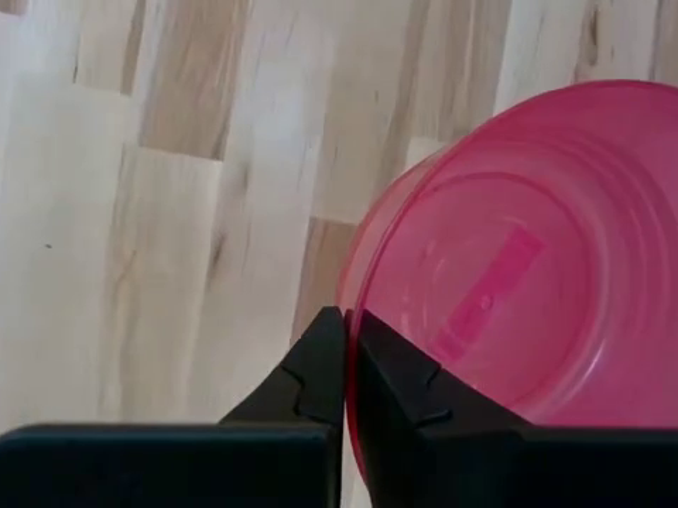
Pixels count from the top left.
Please report the distance between the lens and the pale rectangular label at (488,294). Answer in a sentence. Answer: The pale rectangular label at (488,294) sits about 14.1 cm away.
Please identify which of pixel (195,165) and pixel (319,407) is nearest the camera. Tell me briefly. Answer: Should be pixel (319,407).
I need the actual distance from the pale rectangular label at (488,294) to pixel (149,151), not the on-screen one. Answer in a sentence. Answer: It's about 15.4 cm.
Please tell me the depth of pixel (619,58) as seen from the camera. Tell me briefly. Answer: 26.8 cm.
What distance separates pixel (149,151) from the camera? Tell me briefly. Answer: 20.0 cm or so.
Depth comparison between pixel (57,275) and pixel (495,360): which is farther? Answer in a sentence. Answer: Pixel (57,275) lies farther out.
Roughly how far is pixel (619,58) from pixel (57,275) in the actual scene? Tell me briefly. Answer: About 31.5 cm apart.
